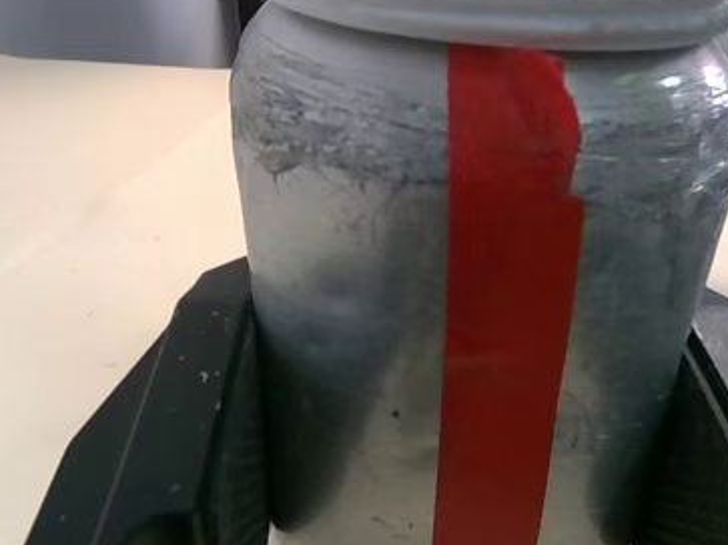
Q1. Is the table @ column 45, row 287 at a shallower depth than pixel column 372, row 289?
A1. No.

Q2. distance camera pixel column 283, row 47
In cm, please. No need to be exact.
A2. The depth of pixel column 283, row 47 is 6 cm.

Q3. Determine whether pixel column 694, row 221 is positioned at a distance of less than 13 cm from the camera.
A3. Yes.

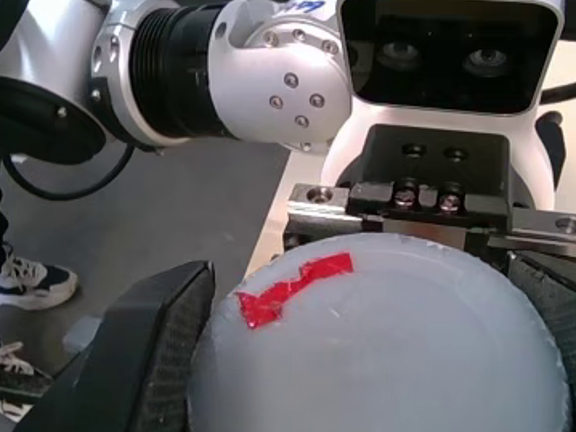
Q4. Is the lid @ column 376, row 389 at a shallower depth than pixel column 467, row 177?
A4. Yes.

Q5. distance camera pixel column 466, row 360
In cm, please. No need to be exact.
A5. The depth of pixel column 466, row 360 is 8 cm.

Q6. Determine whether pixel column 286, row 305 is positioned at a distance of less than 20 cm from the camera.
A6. Yes.

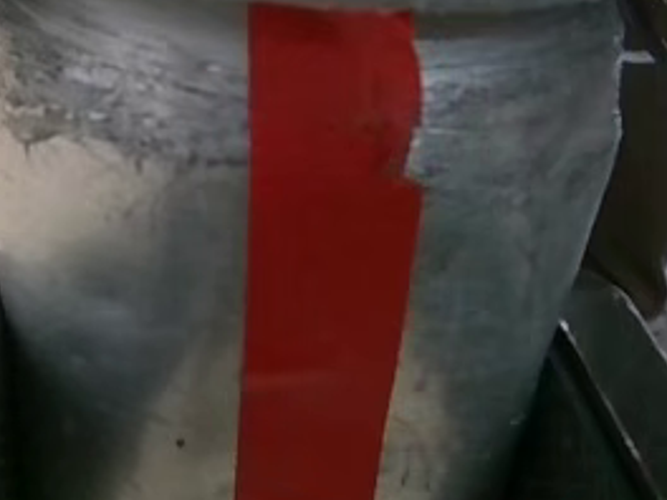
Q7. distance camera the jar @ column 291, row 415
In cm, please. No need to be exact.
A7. The depth of the jar @ column 291, row 415 is 6 cm.

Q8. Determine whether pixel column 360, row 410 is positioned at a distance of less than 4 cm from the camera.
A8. No.

